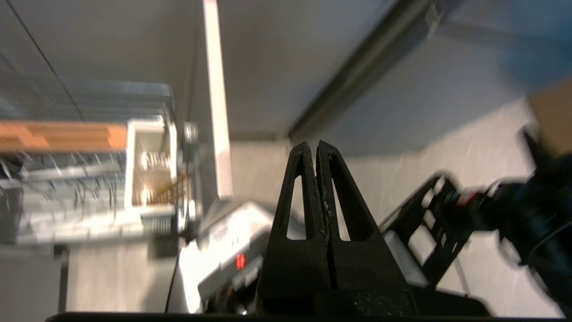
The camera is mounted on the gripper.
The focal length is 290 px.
the spot at pixel 99,22 distance from lens	19 inches.
which farther the spot at pixel 369,247 or the spot at pixel 133,184	The spot at pixel 133,184.
the spot at pixel 73,30 / the spot at pixel 369,247 distance	25 inches.
Distance (the spot at pixel 74,21, the spot at pixel 148,207)	13 inches.
depth of the spot at pixel 148,207	20 inches.
camera-to-spot at pixel 73,30 distance	20 inches.
the spot at pixel 136,144 camera range	20 inches.
viewer distance to the spot at pixel 74,21	19 inches.
